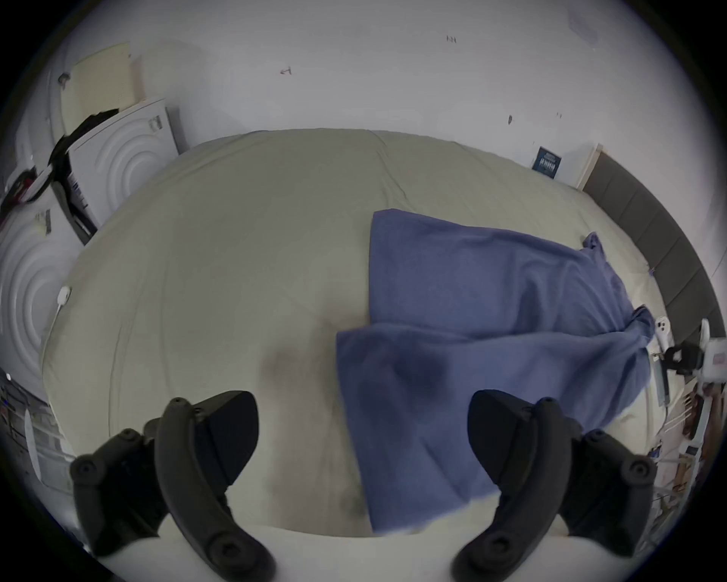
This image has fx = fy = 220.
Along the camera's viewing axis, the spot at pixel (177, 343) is 0.16 m out.
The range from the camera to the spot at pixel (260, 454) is 0.12 m.
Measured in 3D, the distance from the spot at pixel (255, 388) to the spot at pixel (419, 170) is 0.49 m.
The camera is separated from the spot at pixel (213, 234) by 0.26 m.
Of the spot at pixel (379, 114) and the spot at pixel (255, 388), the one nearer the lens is the spot at pixel (255, 388).
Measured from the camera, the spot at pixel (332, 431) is 0.14 m away.
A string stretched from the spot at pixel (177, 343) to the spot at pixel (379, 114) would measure 1.00 m.
